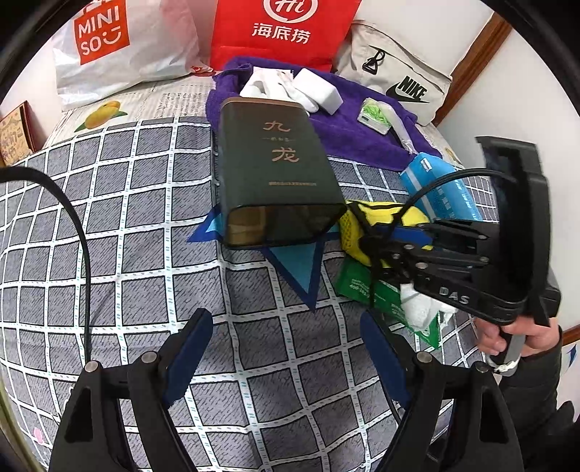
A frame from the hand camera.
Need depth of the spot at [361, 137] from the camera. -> 22.0 cm
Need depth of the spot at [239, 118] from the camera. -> 14.4 cm
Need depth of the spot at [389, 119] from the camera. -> 27.7 cm
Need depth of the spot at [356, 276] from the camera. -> 18.2 cm
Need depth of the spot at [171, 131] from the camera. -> 18.2 cm
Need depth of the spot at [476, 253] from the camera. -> 13.7 cm
